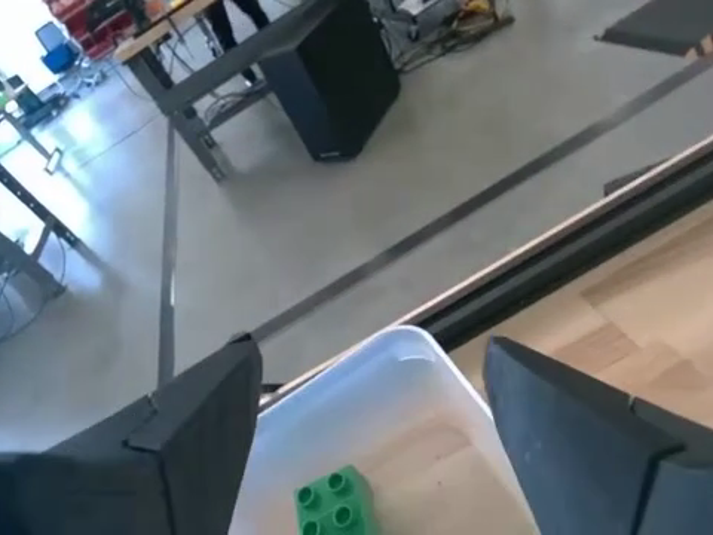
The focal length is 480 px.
Q1. Guess how far the spot at pixel [496, 293] is from the lens.
A1. 27.1 cm

Q2. Guess how far the green block at pixel [334, 503] is from the lens.
A2. 21.4 cm

Q3. Guess how far the spot at pixel [583, 269] is from the lens.
A3. 27.2 cm

